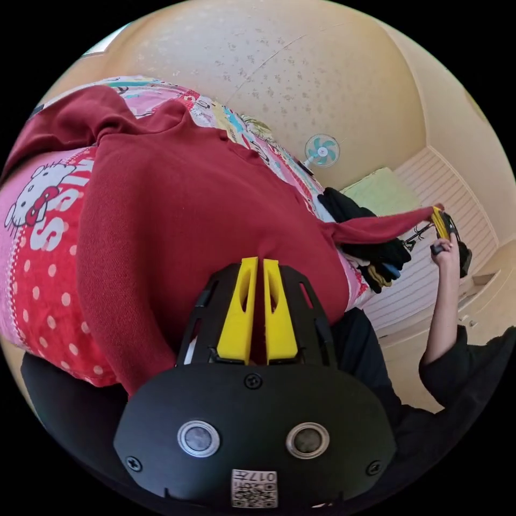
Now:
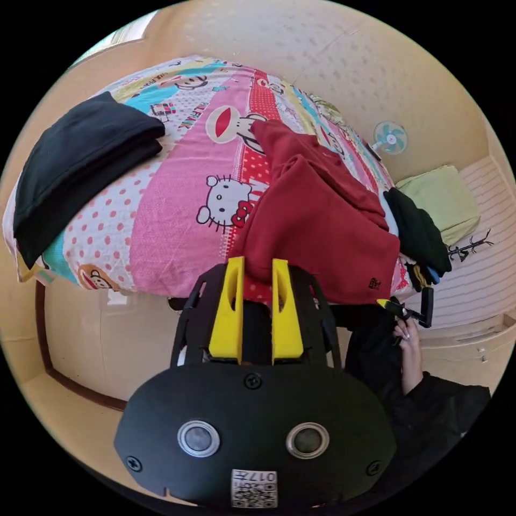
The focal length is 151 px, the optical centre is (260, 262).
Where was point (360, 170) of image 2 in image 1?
[289, 176]
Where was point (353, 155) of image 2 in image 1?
[282, 164]
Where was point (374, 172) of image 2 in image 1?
[306, 182]
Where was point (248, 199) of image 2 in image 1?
[60, 184]
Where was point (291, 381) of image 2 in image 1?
on the gripper
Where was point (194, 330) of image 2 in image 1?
on the gripper
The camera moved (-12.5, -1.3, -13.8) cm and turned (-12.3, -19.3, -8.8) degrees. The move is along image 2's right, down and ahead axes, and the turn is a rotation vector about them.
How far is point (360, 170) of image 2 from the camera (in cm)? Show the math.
Same point in image 1: (289, 176)
Lens distortion: too large to triangulate
Estimated depth ≈ 62.9 cm
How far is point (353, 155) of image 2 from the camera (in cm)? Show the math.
Same point in image 1: (282, 164)
Lens distortion: too large to triangulate
Estimated depth ≈ 67.7 cm
